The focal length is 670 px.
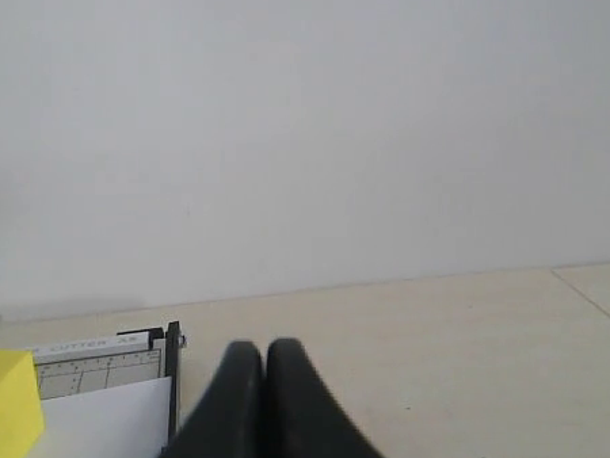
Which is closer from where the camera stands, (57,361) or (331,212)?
(57,361)

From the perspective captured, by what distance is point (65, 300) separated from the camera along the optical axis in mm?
693

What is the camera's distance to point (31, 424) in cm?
44.1

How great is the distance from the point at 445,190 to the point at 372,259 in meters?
0.106

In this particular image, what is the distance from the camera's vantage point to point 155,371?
0.524 meters

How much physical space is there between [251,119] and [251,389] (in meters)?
0.567

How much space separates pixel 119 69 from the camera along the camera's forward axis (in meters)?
0.609

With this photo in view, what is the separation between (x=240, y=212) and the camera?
68.4 centimetres

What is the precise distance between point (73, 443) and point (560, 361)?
0.392 m

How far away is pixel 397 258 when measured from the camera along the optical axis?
2.402ft

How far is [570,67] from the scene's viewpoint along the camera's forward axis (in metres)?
0.677

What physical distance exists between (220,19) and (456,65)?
0.764 ft

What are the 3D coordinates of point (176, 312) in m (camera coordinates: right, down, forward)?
(-0.136, 0.088, 0.703)

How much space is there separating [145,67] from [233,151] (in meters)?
0.116

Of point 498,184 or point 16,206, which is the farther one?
point 498,184

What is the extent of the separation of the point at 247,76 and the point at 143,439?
0.344 m

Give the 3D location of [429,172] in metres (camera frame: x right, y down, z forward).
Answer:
(0.128, -0.058, 0.698)

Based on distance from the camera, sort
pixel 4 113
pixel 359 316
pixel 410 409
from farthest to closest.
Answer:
pixel 359 316
pixel 4 113
pixel 410 409

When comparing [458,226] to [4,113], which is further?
[458,226]

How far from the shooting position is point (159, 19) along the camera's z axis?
59.7 cm

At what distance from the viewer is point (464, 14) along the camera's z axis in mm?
640

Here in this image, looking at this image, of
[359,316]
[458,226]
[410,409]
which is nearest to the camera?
[410,409]

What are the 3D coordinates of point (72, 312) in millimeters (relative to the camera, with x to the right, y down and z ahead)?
(-246, 88, 700)
